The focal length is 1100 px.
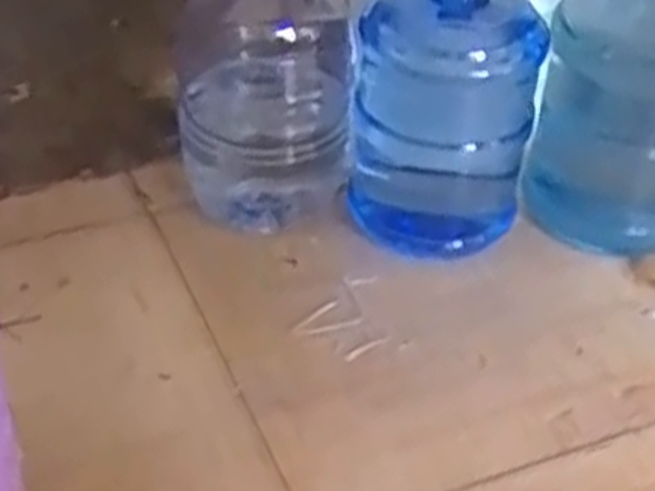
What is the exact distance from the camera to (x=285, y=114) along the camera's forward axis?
4.757ft

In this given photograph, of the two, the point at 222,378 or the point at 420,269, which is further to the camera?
the point at 420,269

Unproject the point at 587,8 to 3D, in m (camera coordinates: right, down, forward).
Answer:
(0.368, -0.335, 1.564)

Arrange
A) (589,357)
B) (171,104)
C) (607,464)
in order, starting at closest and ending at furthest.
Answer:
(607,464), (589,357), (171,104)

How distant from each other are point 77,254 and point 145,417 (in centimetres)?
28.1

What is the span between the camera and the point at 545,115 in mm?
1565

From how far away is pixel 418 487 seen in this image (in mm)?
1239

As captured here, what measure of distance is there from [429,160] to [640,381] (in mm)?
383

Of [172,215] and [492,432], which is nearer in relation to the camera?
[492,432]

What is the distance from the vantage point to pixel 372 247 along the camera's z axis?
1511mm

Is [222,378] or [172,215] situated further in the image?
[172,215]

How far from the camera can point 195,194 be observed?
61.04 inches

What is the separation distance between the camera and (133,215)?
153.1 centimetres

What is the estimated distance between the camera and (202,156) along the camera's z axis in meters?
1.529

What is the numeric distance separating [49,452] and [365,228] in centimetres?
53.6

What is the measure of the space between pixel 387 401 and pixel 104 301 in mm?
376

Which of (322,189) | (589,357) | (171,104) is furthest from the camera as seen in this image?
(171,104)

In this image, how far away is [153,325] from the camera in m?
1.387

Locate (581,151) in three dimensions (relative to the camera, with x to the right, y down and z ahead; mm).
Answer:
(364, -134, 1590)

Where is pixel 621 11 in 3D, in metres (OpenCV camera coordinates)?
(0.411, -0.328, 1.551)

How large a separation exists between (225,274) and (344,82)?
0.299 metres

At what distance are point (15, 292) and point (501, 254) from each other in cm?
64.4

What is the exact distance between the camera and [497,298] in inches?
57.46
